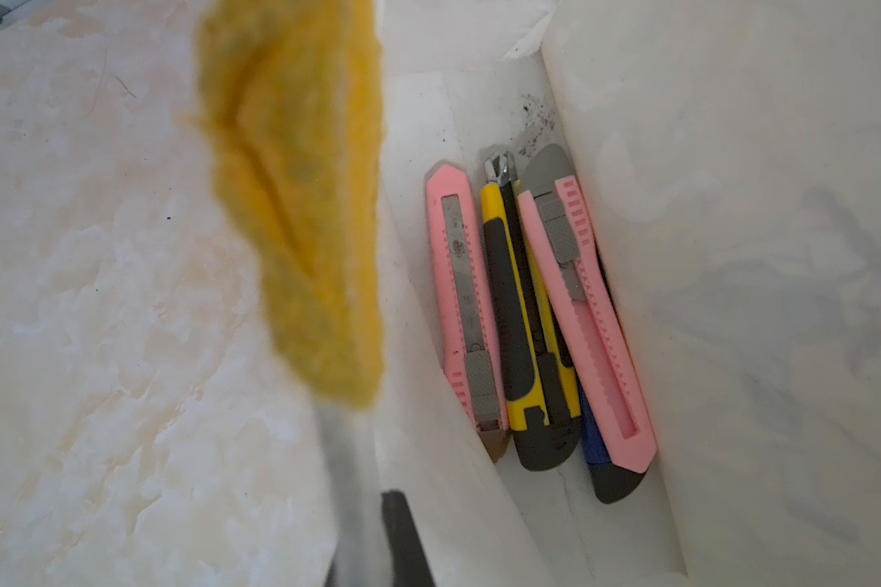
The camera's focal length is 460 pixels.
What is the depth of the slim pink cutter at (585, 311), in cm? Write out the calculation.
Actual size ≈ 2.9 cm
Opposite edges: (557, 320), (611, 304)
Size in pixels = √((611 − 557)² + (320 − 304)²) = 56 px
Distance = focal length × actual size / size in pixels = 460 × 2.9 / 56 = 23.8 cm
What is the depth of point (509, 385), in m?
0.242
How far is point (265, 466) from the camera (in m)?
0.265
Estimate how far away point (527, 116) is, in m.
0.272
